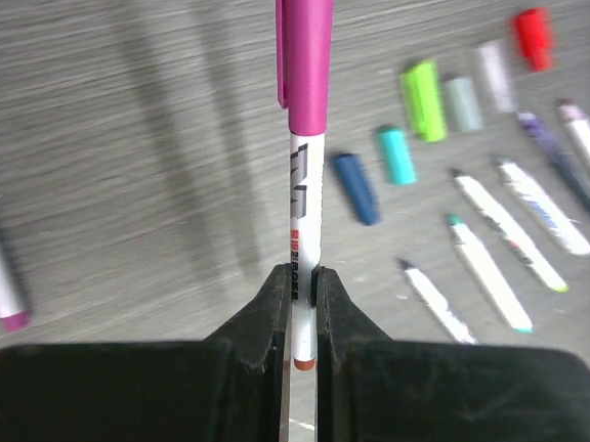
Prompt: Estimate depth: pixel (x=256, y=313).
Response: 9.7 centimetres

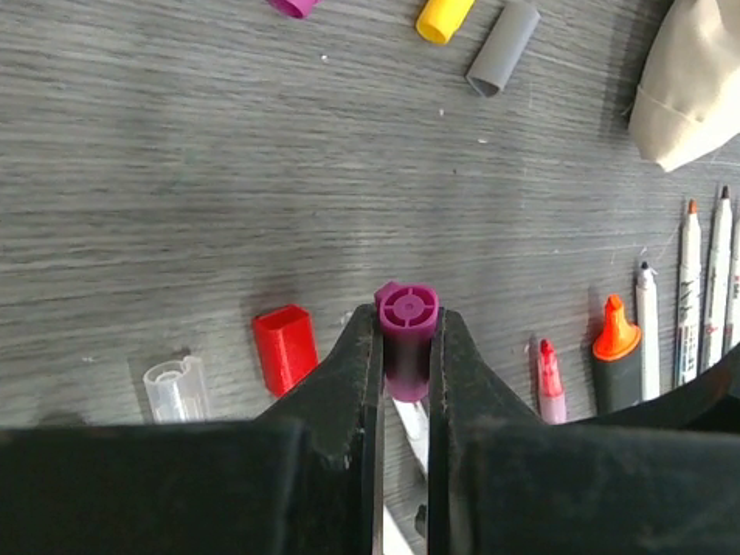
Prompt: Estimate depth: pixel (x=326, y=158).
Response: 17.2 centimetres

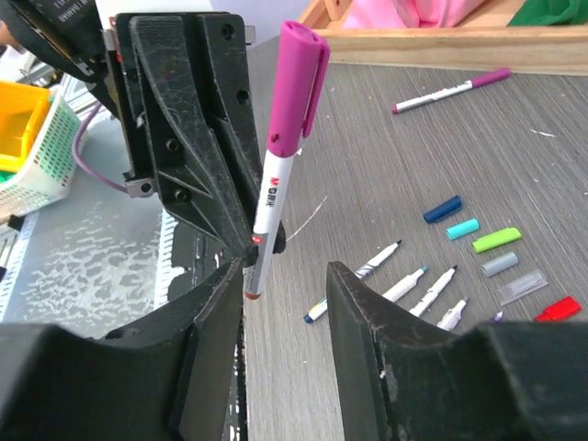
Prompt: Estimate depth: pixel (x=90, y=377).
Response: 4.3 centimetres

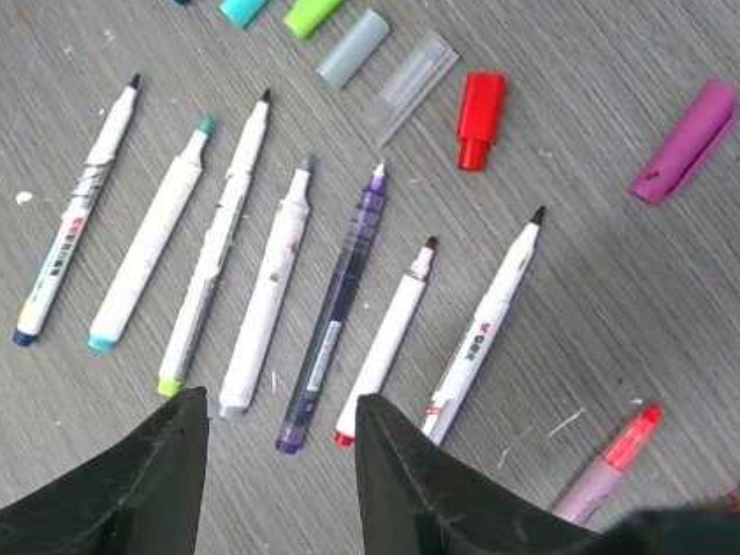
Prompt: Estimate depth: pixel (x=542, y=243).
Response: 26.0 centimetres

